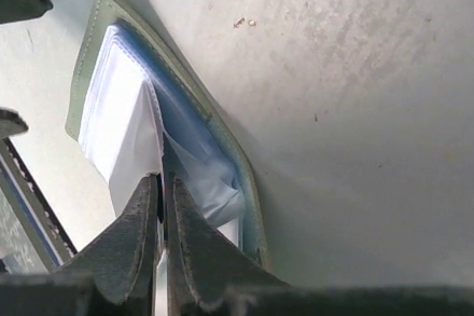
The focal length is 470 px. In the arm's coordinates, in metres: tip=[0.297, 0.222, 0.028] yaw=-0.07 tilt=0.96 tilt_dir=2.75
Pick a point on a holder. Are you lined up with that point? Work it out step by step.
Holder: pixel (229, 149)
Going straight down, the gripper lands at: (207, 163)
Gap right in the picture ≈ 0.013 m
Gap up in the picture ≈ 0.015 m
Picture right, in the arm's axes = (cos(yaw), sin(yaw)) = (cos(-0.07), sin(-0.07)) = (0.998, -0.070)
Picture up, in the arm's axes = (-sin(yaw), cos(yaw)) = (0.070, 0.998)
Move = gap right × picture right + gap up × picture up = 0.013 × (0.998, -0.070) + 0.015 × (0.070, 0.998) = (0.014, 0.014) m
New position = tip + move = (0.297, 0.222) + (0.014, 0.014) = (0.311, 0.236) m
Length of the move = √(0.014² + 0.014²) = 0.01980 m
Lined up (within 0.02 m)? 0.01980 < 0.02, so yes
